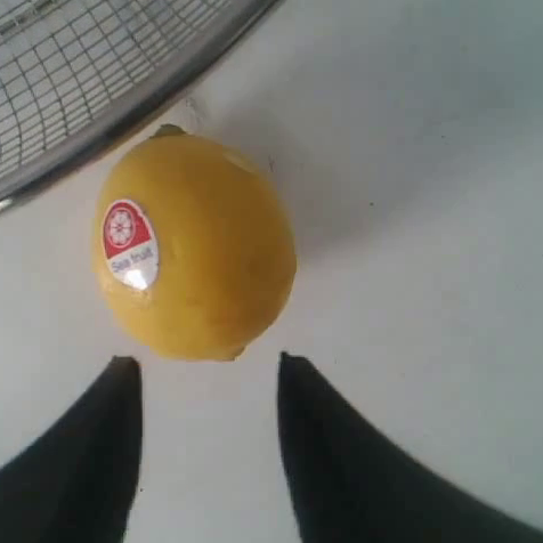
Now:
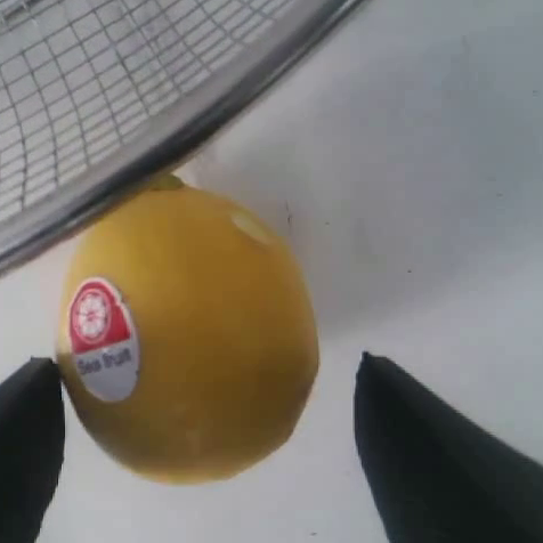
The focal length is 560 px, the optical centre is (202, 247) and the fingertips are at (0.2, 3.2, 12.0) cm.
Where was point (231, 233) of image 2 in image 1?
[223, 164]
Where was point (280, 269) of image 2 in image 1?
[262, 188]
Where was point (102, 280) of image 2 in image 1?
[127, 200]
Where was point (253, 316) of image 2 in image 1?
[243, 222]
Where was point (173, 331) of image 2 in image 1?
[183, 232]
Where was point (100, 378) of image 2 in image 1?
[130, 272]
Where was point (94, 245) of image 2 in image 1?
[118, 176]
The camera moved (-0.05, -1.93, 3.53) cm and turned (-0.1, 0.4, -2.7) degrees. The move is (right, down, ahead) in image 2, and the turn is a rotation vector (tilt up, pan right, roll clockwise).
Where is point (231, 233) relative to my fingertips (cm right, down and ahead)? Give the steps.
Same point in image 1: (223, 164)
Lens distortion: small
Corrected for the turn = (223, 164) rotated by (0.1, -0.4, 2.7) degrees = (223, 164)
Disparity in y = 164 - 233 = -69 px
Pixels from centre = 164 - 247 = -83 px
Depth = (focal length * move down - pixels from centre * move ahead) / disparity = (560 * (-1.93) - (-83) * 3.53) / (-69) = (-1080.8 - (-292.99)) / (-69) = -787.81 / (-69) = 11.4 cm
Right of the camera = (x - centre x) * depth / focal length = (231 - 202) * 11.4 / 560 = 0.6 cm
Down from the camera = (y - centre y) * depth / focal length = (233 - 247) * 11.4 / 560 = -0.3 cm
Offset = (right, down, depth) - fingertips = (0.6, -0.3, 11.4) - (0.2, 3.2, 12.0) = (0.4, -3.5, -0.6) cm
Would the fingertips close on that exact spot? no
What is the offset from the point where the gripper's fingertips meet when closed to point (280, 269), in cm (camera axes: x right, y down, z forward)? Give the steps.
Same point in image 1: (262, 188)
Lens distortion: small
Corrected for the turn = (262, 188) rotated by (0.1, -0.4, 2.7) degrees = (261, 190)
Disparity in y = 190 - 269 = -79 px
Pixels from centre = 190 - 247 = -57 px
Depth = (focal length * move down - pixels from centre * move ahead) / disparity = (560 * (-1.93) - (-57) * 3.53) / (-79) = (-1080.8 - (-201.21)) / (-79) = -879.59 / (-79) = 11.1 cm
Right of the camera = (x - centre x) * depth / focal length = (280 - 202) * 11.1 / 560 = 1.5 cm
Down from the camera = (y - centre y) * depth / focal length = (269 - 247) * 11.1 / 560 = 0.4 cm
Offset = (right, down, depth) - fingertips = (1.5, 0.4, 11.1) - (0.2, 3.2, 12.0) = (1.3, -2.8, -0.9) cm
Would the fingertips close on that exact spot? no
